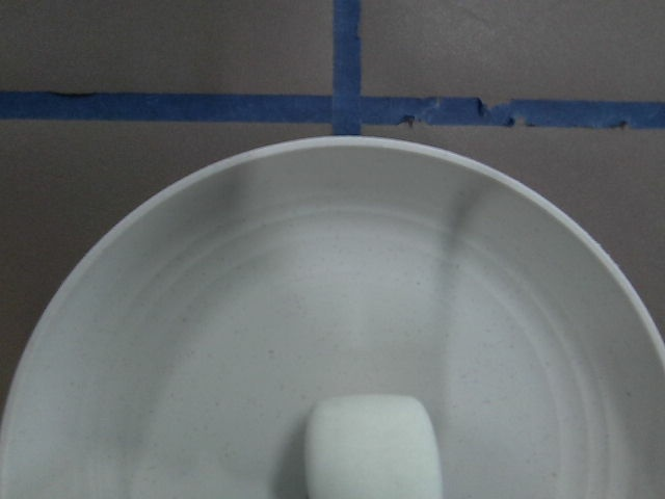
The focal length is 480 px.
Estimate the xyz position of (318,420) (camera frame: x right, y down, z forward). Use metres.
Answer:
(-0.005, 0.055, 0.159)

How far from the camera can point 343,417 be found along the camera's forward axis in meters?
0.157

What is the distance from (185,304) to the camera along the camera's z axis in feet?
0.537

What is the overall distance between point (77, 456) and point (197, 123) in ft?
0.383

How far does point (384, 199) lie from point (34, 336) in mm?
115

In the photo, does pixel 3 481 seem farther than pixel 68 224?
No

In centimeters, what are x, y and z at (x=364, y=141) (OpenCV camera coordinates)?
(0.9, -3.3, 14.6)

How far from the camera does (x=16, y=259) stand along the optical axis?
0.168 metres

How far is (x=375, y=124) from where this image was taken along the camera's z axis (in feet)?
0.567

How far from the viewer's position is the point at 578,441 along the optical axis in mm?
167

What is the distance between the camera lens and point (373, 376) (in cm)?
16.6

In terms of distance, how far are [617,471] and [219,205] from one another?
15.9 cm

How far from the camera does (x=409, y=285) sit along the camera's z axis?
168 millimetres

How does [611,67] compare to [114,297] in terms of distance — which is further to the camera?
[611,67]

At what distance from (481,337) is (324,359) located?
0.181ft

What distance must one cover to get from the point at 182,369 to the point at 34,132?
0.098 meters

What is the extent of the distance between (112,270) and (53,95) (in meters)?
0.072

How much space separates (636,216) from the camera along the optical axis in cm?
17.4

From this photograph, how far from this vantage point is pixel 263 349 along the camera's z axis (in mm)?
167

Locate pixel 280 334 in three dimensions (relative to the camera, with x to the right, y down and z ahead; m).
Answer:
(-0.018, 0.028, 0.167)
